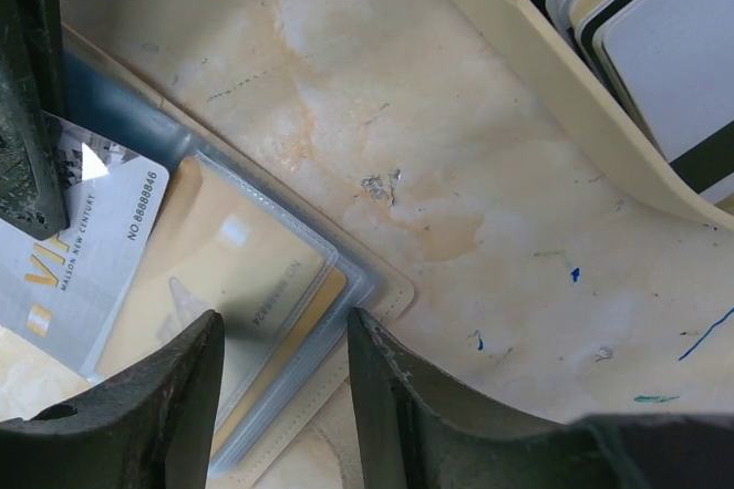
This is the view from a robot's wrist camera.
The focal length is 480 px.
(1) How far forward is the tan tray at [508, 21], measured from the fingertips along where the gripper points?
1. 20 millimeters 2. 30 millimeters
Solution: 2
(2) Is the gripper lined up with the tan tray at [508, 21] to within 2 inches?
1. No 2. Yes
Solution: 1
